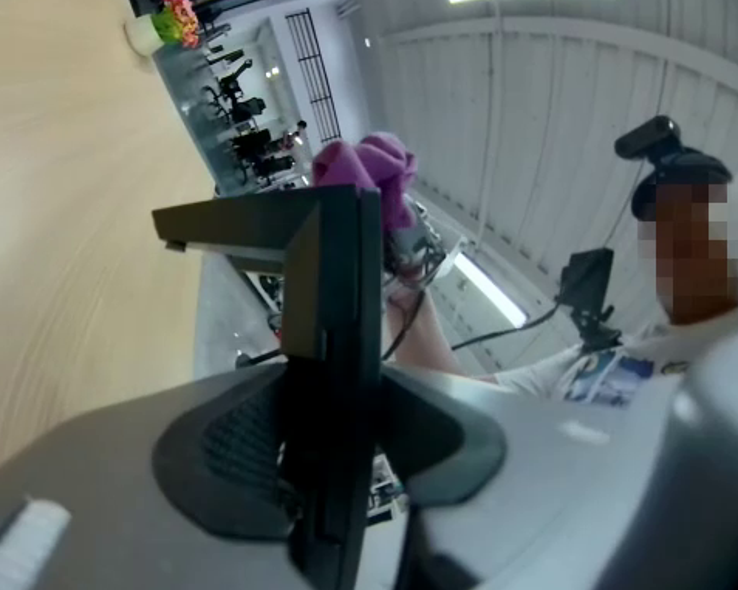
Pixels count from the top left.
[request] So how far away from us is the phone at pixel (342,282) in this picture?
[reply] about 8.7 cm
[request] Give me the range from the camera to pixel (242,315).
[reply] about 239.2 cm
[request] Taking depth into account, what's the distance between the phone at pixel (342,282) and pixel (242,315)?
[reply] about 271.0 cm
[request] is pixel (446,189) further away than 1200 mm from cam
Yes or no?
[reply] yes
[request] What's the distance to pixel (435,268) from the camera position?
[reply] about 29.4 cm
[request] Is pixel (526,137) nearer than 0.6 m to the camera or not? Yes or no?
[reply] no
